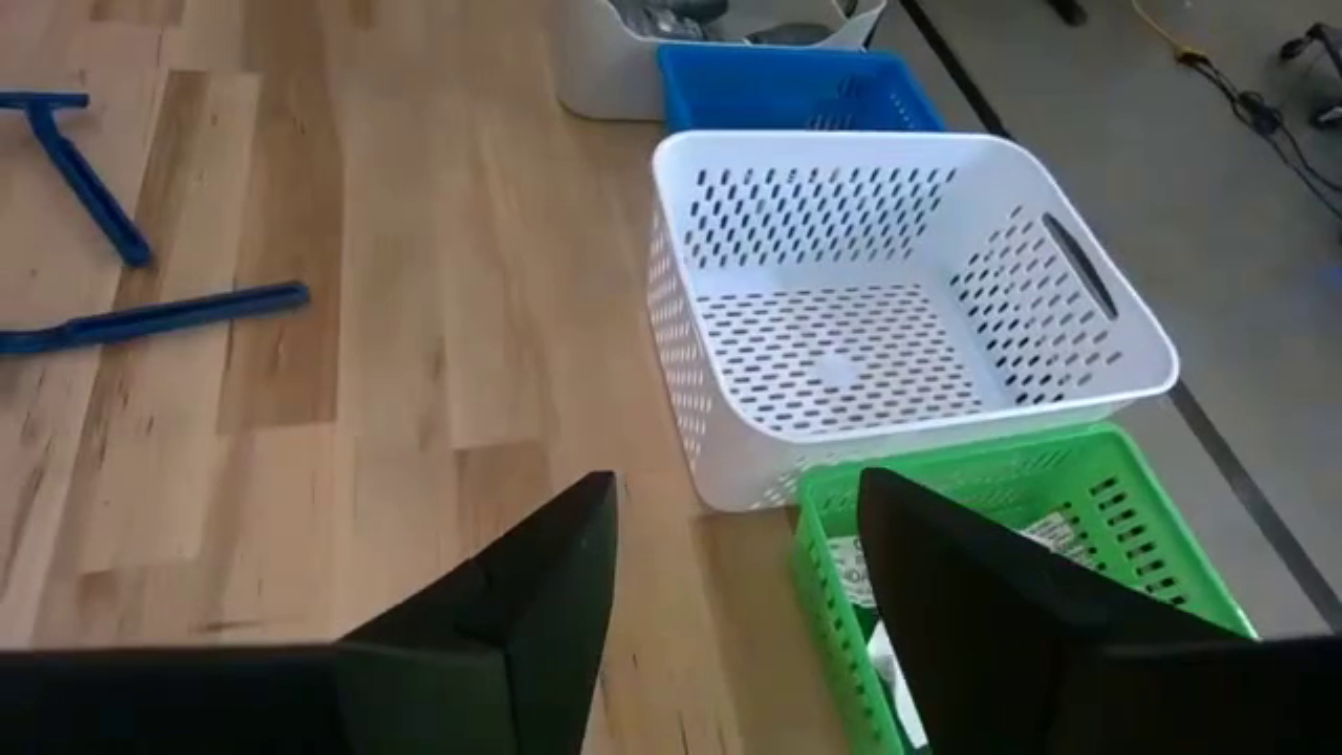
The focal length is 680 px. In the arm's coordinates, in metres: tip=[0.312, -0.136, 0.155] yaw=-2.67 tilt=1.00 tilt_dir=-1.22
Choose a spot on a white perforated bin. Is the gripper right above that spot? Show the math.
White perforated bin: at (892, 315)
Spot straight below the gripper: (629, 699)
Error right in the image ≈ 0.131 m
Error up in the image ≈ 0.194 m
Image right, in the arm's axes = (cos(yaw), sin(yaw)) = (cos(-2.67), sin(-2.67)) = (-0.891, -0.454)
Image up, in the arm's axes = (-sin(yaw), cos(yaw)) = (0.454, -0.891)
Move = error right · image right + error up · image up = 0.131 · (-0.891, -0.454) + 0.194 · (0.454, -0.891) = (-0.029, -0.232) m
Goal = tip + move = (0.312, -0.136) + (-0.029, -0.232) = (0.283, -0.368) m
Length of the move = √((-0.029)² + (-0.232)²) = 0.234 m
Lined up (within 0.02 m)? 0.234 ≥ 0.02, so no
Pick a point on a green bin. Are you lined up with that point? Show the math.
Green bin: at (1135, 516)
Spot straight below the gripper: (629, 699)
Error right in the image ≈ 0.200 m
Error up in the image ≈ 0.068 m
Image right, in the arm's axes = (cos(yaw), sin(yaw)) = (cos(-2.67), sin(-2.67)) = (-0.891, -0.454)
Image up, in the arm's axes = (-sin(yaw), cos(yaw)) = (0.454, -0.891)
Move = error right · image right + error up · image up = 0.200 · (-0.891, -0.454) + 0.068 · (0.454, -0.891) = (-0.147, -0.151) m
Goal = tip + move = (0.312, -0.136) + (-0.147, -0.151) = (0.165, -0.287) m
Length of the move = √((-0.147)² + (-0.151)²) = 0.211 m
Lined up (within 0.02 m)? 0.211 ≥ 0.02, so no
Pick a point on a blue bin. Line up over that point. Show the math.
Blue bin: at (787, 89)
Spot straight below the gripper: (629, 699)
Error right in the image ≈ 0.073 m
Error up in the image ≈ 0.332 m
Image right, in the arm's axes = (cos(yaw), sin(yaw)) = (cos(-2.67), sin(-2.67)) = (-0.891, -0.454)
Image up, in the arm's axes = (-sin(yaw), cos(yaw)) = (0.454, -0.891)
Move = error right · image right + error up · image up = 0.073 · (-0.891, -0.454) + 0.332 · (0.454, -0.891) = (0.086, -0.329) m
Goal = tip + move = (0.312, -0.136) + (0.086, -0.329) = (0.398, -0.465) m
Length of the move = √(0.086² + (-0.329)²) = 0.340 m
Lined up already (within 0.02 m)? 0.340 ≥ 0.02, so no
